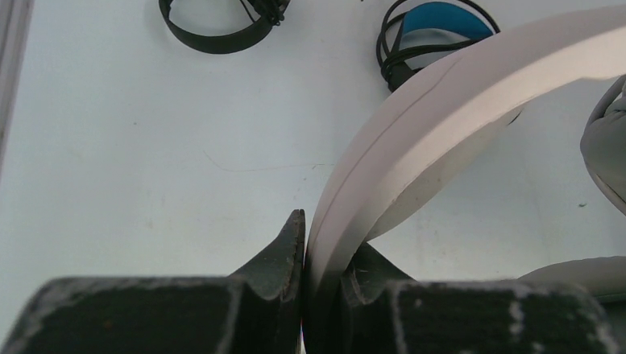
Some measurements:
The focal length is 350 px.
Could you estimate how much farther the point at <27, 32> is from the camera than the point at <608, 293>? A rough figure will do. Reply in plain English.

The gap is 0.30 meters.

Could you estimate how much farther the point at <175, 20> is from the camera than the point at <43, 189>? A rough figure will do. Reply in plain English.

The gap is 0.07 meters.

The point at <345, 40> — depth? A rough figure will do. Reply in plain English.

0.49 meters.

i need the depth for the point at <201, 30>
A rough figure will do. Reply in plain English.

The point at <201, 30> sits about 0.48 meters away.

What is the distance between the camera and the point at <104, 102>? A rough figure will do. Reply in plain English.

Approximately 0.44 meters.

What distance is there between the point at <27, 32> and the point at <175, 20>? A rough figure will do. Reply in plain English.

Roughly 0.18 meters.

